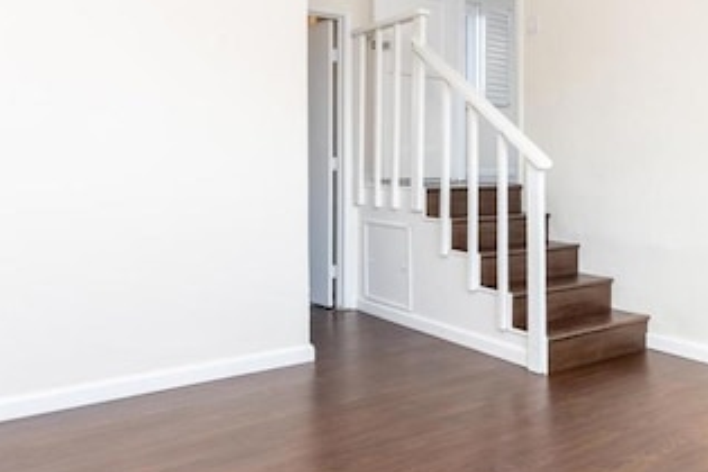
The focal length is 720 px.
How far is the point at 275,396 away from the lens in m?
3.28

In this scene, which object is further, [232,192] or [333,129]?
[333,129]

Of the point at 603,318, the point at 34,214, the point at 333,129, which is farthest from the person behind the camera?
the point at 333,129

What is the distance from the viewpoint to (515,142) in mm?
3504

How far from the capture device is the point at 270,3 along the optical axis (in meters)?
3.60

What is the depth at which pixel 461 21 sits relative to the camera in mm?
5262

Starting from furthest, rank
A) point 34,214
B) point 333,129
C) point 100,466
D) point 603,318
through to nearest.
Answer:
1. point 333,129
2. point 603,318
3. point 34,214
4. point 100,466

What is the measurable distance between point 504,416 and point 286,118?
1832 mm

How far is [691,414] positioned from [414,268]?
2015mm

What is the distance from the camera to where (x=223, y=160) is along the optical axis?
3.55 meters

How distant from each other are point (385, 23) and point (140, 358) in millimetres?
2470

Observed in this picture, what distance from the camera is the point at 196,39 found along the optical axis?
344cm

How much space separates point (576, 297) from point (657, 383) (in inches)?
26.1

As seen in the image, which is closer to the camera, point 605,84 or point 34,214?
point 34,214

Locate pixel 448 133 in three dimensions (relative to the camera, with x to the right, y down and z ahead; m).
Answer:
(0.56, -0.59, 4.07)

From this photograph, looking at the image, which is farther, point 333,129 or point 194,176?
point 333,129

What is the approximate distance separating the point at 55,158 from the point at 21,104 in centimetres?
24

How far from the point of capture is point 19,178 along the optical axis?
3.11 metres

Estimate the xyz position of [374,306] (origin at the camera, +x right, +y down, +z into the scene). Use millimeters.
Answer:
(161, 480, 4915)

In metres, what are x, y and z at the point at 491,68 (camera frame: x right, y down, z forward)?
(1.32, -1.59, 6.65)

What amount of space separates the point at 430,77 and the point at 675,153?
1770 mm

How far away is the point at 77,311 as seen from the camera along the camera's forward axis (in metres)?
3.28

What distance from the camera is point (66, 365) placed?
3271 mm
